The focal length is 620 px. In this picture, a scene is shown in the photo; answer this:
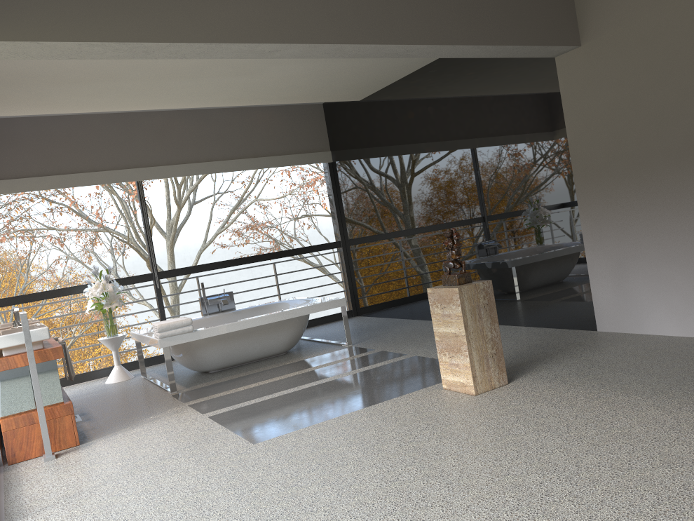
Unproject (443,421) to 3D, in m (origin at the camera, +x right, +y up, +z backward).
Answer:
(0.55, -0.92, -3.57)

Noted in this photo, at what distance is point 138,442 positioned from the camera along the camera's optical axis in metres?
4.18

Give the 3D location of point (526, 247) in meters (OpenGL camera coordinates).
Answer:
(1.67, 0.12, -5.77)

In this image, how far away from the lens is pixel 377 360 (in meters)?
5.52

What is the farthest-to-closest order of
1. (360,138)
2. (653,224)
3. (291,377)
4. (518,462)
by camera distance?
(360,138) > (291,377) > (653,224) > (518,462)

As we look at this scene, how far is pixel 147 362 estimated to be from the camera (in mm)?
7323

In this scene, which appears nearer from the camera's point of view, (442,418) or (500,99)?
(442,418)

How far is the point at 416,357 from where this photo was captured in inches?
213

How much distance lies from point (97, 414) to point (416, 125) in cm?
434

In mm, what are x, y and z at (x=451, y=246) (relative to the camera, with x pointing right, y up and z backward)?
(692, 93, -4105)

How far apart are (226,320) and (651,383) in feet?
15.1

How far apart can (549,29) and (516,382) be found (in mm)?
2688

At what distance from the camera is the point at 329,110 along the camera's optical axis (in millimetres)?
8456

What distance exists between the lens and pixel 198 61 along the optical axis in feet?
17.0

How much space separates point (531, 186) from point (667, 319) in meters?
1.62

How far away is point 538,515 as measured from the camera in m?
2.32

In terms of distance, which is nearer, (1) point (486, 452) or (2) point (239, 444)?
(1) point (486, 452)

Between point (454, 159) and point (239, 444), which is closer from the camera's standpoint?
point (239, 444)

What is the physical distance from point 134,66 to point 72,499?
11.0ft

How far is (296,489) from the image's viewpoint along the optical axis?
2.94 meters

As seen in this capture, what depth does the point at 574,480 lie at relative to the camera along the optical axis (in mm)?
2551

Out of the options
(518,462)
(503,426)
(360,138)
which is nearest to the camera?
(518,462)

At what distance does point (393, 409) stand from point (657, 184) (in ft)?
8.40
